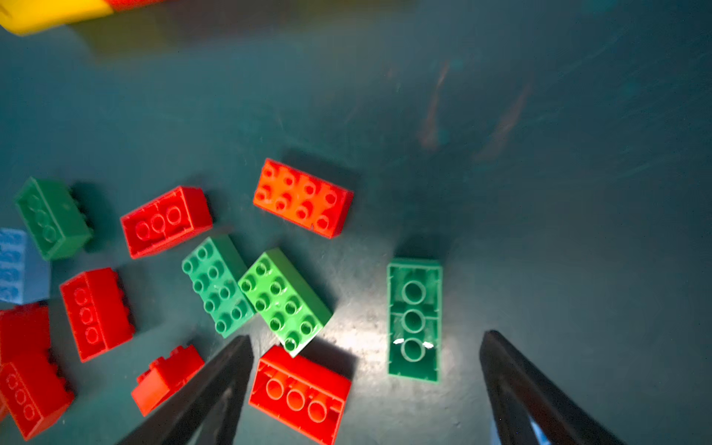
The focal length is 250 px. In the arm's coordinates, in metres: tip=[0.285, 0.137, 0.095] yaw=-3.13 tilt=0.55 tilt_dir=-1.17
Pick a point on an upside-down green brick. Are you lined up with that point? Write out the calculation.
Upside-down green brick: pixel (414, 320)
Going straight down, the gripper lands at: (380, 289)
Gap right in the image: about 0.023 m
Gap up in the image: about -0.012 m
Image right, in the arm's axes = (cos(yaw), sin(yaw)) = (cos(-3.13), sin(-3.13)) = (-1.000, -0.012)
Image up, in the arm's axes = (-sin(yaw), cos(yaw)) = (0.012, -1.000)
Move = gap right * image right + gap up * image up = 0.023 * (-1.000, -0.012) + (-0.012) * (0.012, -1.000) = (-0.023, 0.012) m
Goal = tip + move = (0.285, 0.137) + (-0.023, 0.012) = (0.262, 0.149) m
Length of the move = sqrt((-0.023)^2 + 0.012^2) = 0.026 m
Lined up (within 0.02 m)? 0.026 >= 0.02, so no
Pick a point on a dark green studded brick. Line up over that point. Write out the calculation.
Dark green studded brick: pixel (215, 284)
Going straight down, the gripper lands at: (380, 289)
Gap right in the image: about -0.120 m
Gap up in the image: about 0.000 m
Image right, in the arm's axes = (cos(yaw), sin(yaw)) = (cos(-3.13), sin(-3.13)) = (-1.000, -0.012)
Image up, in the arm's axes = (-sin(yaw), cos(yaw)) = (0.012, -1.000)
Move = gap right * image right + gap up * image up = -0.120 * (-1.000, -0.012) + 0.000 * (0.012, -1.000) = (0.120, 0.001) m
Goal = tip + move = (0.285, 0.137) + (0.120, 0.001) = (0.405, 0.138) m
Length of the move = sqrt(0.120^2 + 0.001^2) = 0.120 m
Lined up before moving (within 0.02 m)? 0.120 >= 0.02, so no
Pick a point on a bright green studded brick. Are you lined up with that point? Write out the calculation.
Bright green studded brick: pixel (284, 299)
Going straight down, the gripper lands at: (380, 289)
Gap right in the image: about -0.064 m
Gap up in the image: about -0.005 m
Image right, in the arm's axes = (cos(yaw), sin(yaw)) = (cos(-3.13), sin(-3.13)) = (-1.000, -0.012)
Image up, in the arm's axes = (-sin(yaw), cos(yaw)) = (0.012, -1.000)
Move = gap right * image right + gap up * image up = -0.064 * (-1.000, -0.012) + (-0.005) * (0.012, -1.000) = (0.064, 0.006) m
Goal = tip + move = (0.285, 0.137) + (0.064, 0.006) = (0.349, 0.143) m
Length of the move = sqrt(0.064^2 + 0.006^2) = 0.064 m
Lined up (within 0.02 m)? 0.064 >= 0.02, so no
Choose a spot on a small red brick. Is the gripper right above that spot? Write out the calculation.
Small red brick: pixel (167, 377)
Going straight down, the gripper lands at: (380, 289)
Gap right in the image: about -0.155 m
Gap up in the image: about -0.063 m
Image right, in the arm's axes = (cos(yaw), sin(yaw)) = (cos(-3.13), sin(-3.13)) = (-1.000, -0.012)
Image up, in the arm's axes = (-sin(yaw), cos(yaw)) = (0.012, -1.000)
Move = gap right * image right + gap up * image up = -0.155 * (-1.000, -0.012) + (-0.063) * (0.012, -1.000) = (0.154, 0.065) m
Goal = tip + move = (0.285, 0.137) + (0.154, 0.065) = (0.439, 0.202) m
Length of the move = sqrt(0.154^2 + 0.065^2) = 0.167 m
Lined up (within 0.02 m)? 0.167 >= 0.02, so no
